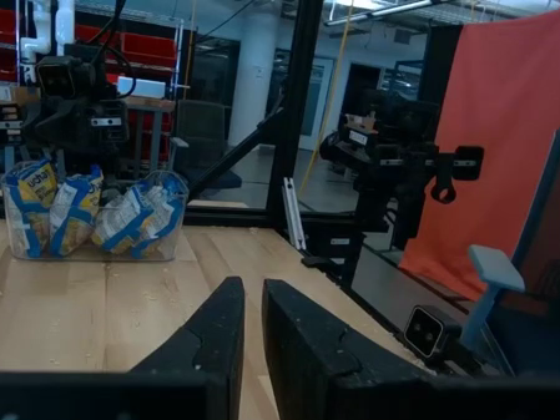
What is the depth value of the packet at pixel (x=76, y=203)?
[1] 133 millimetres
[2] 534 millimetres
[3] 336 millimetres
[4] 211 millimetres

2

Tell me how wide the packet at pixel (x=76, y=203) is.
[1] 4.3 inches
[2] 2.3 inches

2

